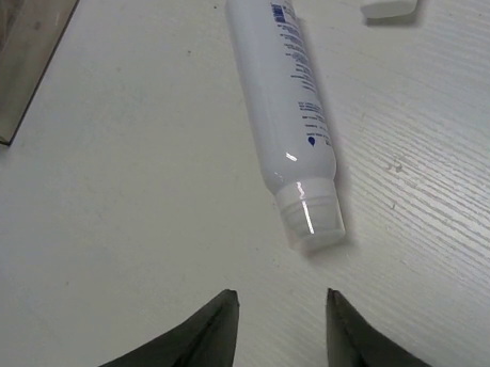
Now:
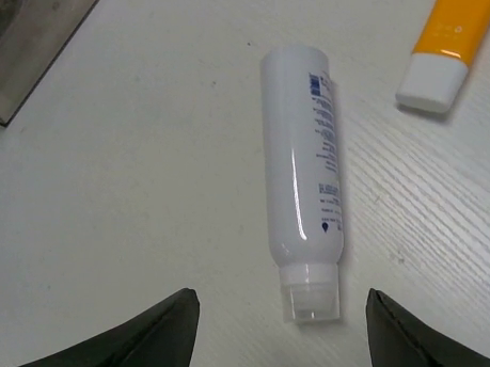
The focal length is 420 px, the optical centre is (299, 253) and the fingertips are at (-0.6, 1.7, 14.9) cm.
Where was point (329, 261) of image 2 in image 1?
[324, 176]
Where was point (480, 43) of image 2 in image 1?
out of view
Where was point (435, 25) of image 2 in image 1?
out of view
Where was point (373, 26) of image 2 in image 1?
out of view
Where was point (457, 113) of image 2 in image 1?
[425, 13]
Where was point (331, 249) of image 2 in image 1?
[324, 165]
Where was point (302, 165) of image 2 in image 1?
[278, 88]
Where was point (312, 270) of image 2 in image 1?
[307, 185]
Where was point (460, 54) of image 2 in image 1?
out of view
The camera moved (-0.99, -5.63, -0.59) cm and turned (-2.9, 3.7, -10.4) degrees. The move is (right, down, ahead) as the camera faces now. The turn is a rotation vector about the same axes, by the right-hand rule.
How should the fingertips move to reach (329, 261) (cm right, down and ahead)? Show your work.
In image 1: (324, 176)
Lens distortion: small
Without the rotation = (324, 176) rotated by (2.9, -3.7, 10.4) degrees = (313, 158)
Disparity in y = 158 - 261 = -103 px
Pixels from centre = 158 - 253 = -95 px
Depth = (focal length × move down - pixels from centre × move ahead) / disparity = (420 × (-5.63) - (-95) × (-0.59)) / (-103) = (-2364.6 - 56.05) / (-103) = -2420.65 / (-103) = 23.5 cm
Right of the camera = (x - centre x) × depth / focal length = (329 - 299) × 23.5 / 420 = 1.7 cm
Down from the camera = (y - centre y) × depth / focal length = (261 - 253) × 23.5 / 420 = 0.4 cm
Offset = (right, down, depth) - fingertips = (1.7, 0.4, 23.5) - (-0.6, 1.7, 14.9) = (2.3, -1.3, 8.6) cm
Between the fingers? no
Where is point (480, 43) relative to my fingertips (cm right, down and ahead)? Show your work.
In image 1: out of view, so can't triangulate
Estimated depth ≈ 24.1 cm
Right of the camera ≈ 10.6 cm
Down from the camera ≈ -12.3 cm
Offset = (right, down, depth) - fingertips = (10.6, -12.3, 24.1) - (-0.6, 1.7, 14.9) = (11.2, -14.0, 9.2) cm
Between the fingers? no
